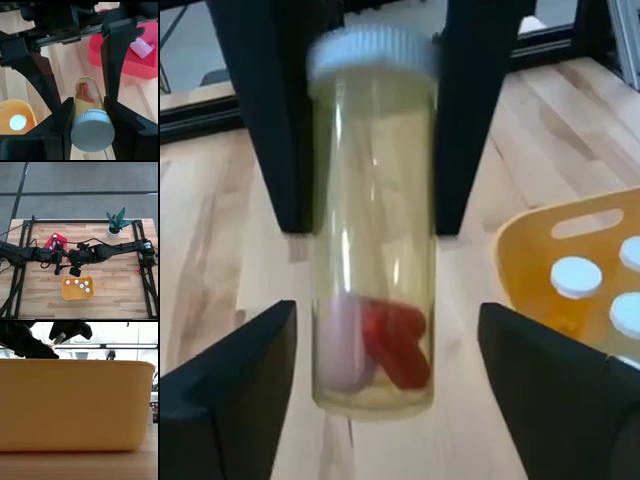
Give the depth of the surface at column 456, row 370 relative to the camera.
Answer:
~29 centimetres
Depth-wise, the surface at column 191, row 436 or the surface at column 287, row 261: which comes first?
Answer:
the surface at column 191, row 436
Figure out whether the surface at column 318, row 218 or the surface at column 171, row 356 is nearer the camera.
Answer:
the surface at column 318, row 218
Between the surface at column 171, row 356 and the surface at column 372, row 185, how far is it?
Answer:
~31 centimetres
depth of the surface at column 372, row 185
Answer:
~7 centimetres
Find the depth of the surface at column 318, row 259.
Answer:
~8 centimetres
How far do you reckon the surface at column 318, row 259 is from the surface at column 287, row 261?
Answer:
~31 centimetres
